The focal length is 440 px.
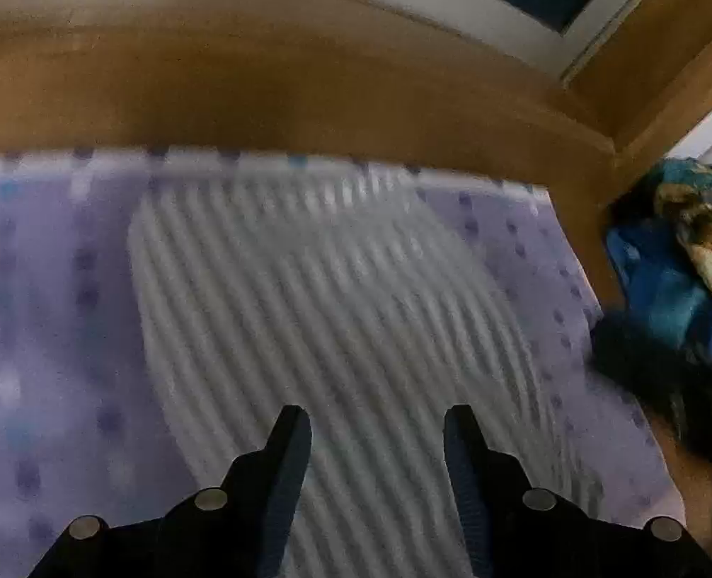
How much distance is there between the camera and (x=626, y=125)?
0.344m

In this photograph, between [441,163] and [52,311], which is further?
[441,163]

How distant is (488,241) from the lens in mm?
290

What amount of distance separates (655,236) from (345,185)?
0.375m

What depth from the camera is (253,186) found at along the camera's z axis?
218mm

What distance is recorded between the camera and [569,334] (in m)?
0.285

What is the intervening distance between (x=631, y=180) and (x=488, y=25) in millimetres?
257

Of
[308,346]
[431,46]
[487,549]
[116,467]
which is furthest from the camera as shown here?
[431,46]

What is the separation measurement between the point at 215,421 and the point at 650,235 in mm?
475

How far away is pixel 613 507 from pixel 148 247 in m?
0.304

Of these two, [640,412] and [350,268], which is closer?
[350,268]

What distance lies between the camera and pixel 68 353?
13.7 cm

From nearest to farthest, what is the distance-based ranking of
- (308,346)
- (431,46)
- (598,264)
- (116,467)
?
(116,467)
(308,346)
(431,46)
(598,264)

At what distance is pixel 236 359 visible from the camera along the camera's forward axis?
0.167 m

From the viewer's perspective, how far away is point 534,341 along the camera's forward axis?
0.259m

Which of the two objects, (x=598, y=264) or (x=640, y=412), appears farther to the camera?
(x=598, y=264)

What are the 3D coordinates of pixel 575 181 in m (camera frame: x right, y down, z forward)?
(0.216, -0.108, 0.384)

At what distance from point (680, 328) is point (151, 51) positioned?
0.493m

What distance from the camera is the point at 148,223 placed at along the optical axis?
7.14 inches

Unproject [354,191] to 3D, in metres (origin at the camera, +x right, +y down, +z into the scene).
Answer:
(-0.001, -0.057, 0.250)

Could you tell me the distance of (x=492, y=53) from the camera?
1.059ft

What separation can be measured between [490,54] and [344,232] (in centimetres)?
22.3

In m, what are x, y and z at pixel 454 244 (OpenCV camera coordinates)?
(0.062, -0.028, 0.270)
